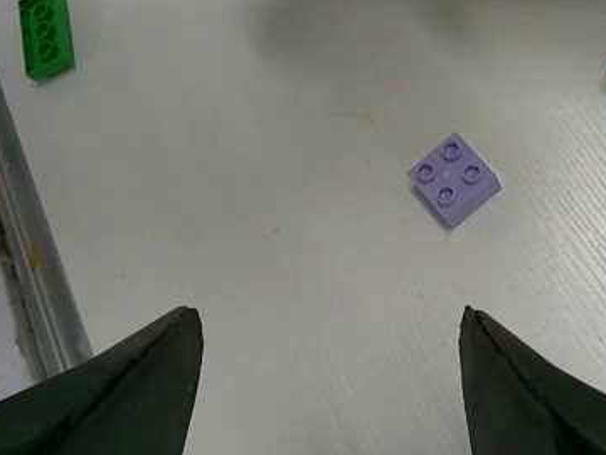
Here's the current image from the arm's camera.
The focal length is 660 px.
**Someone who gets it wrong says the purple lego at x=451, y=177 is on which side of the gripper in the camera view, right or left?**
left

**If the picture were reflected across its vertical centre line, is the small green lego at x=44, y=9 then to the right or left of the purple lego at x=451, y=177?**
right

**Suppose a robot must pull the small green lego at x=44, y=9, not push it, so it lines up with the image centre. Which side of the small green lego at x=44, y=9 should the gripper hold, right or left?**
right

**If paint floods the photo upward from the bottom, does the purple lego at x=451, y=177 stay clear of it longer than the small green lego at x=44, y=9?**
no

